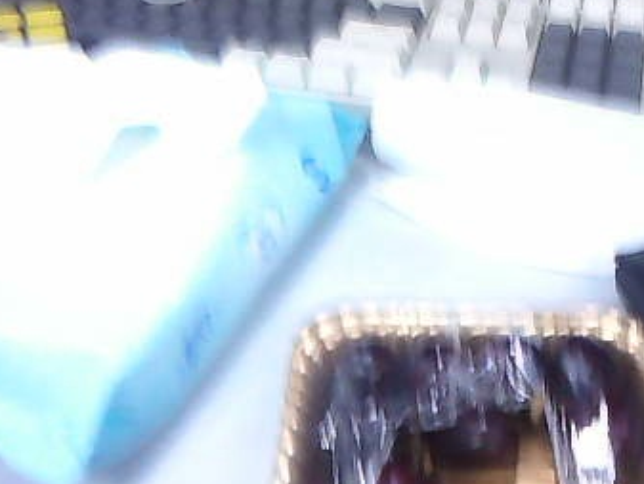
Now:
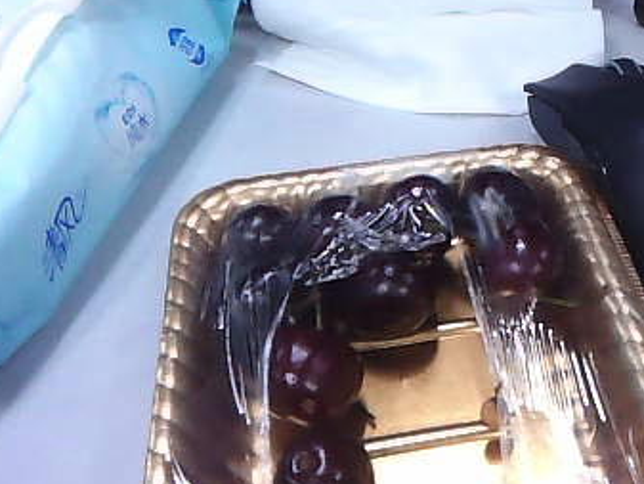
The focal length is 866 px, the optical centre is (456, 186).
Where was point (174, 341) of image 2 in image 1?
[288, 463]
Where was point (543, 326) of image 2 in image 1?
out of view
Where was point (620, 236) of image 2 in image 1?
out of view
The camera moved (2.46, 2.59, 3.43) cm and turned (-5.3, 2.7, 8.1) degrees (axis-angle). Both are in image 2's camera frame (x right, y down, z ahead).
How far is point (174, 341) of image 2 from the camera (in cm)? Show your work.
In image 1: (288, 463)
Lens distortion: small
With the camera's turn undone = (288, 463) rotated by (5.3, -2.7, -8.1) degrees = (285, 402)
Parallax in x = 285 - 174 = 111 px
Pixels from centre = 285 - 456 = -171 px
Depth = (focal length · move right - pixels from centre · move ahead) / parallax = (866 · 2.46 - (-171) · 3.43) / 111 = (2130.36 - (-586.53)) / 111 = 2716.89 / 111 = 24.5 cm
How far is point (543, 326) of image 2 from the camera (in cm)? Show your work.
In image 1: out of view, so can't triangulate
Depth ≈ 25.5 cm
